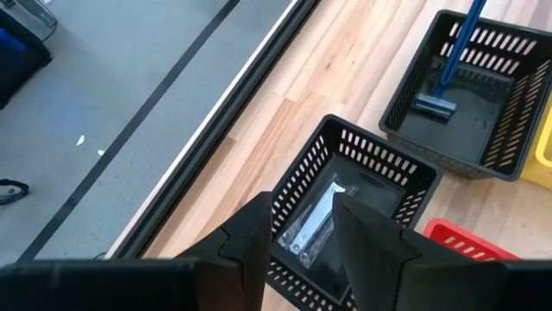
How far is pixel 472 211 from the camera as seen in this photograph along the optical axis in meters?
0.261

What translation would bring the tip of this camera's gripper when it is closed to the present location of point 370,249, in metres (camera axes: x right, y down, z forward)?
(0.014, 0.004, -0.037)

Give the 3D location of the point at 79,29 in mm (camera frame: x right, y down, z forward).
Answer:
(-1442, -935, 2006)

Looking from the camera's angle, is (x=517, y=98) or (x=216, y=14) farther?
(x=216, y=14)

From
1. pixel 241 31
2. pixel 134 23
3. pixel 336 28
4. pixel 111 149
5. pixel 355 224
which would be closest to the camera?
pixel 355 224

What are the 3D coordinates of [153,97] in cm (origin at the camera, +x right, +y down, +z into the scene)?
(-72.3, -35.7, 161.6)

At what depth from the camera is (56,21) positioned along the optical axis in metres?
2.106

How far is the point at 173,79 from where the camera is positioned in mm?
1632

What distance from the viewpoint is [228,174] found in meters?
0.328

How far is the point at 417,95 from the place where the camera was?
30.4 centimetres

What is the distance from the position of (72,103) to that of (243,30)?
1165 mm

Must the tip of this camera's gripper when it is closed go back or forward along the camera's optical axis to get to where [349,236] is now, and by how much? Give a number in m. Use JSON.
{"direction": "back", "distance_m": 0.023}

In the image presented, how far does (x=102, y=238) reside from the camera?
4.414ft

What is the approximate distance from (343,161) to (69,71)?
2.229m

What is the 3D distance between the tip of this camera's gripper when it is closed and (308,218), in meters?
0.177

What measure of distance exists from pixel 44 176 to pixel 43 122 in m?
0.395

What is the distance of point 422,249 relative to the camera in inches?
2.44

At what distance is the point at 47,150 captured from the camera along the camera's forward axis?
64.46 inches

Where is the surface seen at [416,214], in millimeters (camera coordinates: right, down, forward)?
(110, 45, 222)

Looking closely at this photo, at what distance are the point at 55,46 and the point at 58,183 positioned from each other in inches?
44.22

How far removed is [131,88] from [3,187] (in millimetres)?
844

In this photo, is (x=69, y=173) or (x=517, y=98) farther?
(x=69, y=173)

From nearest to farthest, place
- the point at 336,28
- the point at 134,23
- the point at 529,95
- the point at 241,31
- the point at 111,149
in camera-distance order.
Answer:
the point at 529,95 → the point at 336,28 → the point at 111,149 → the point at 241,31 → the point at 134,23

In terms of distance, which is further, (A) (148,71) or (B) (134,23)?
(B) (134,23)

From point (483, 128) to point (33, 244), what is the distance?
6.273ft

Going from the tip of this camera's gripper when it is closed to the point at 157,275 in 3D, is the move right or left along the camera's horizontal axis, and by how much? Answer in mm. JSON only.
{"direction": "left", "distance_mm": 25}

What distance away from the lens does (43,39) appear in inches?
80.18
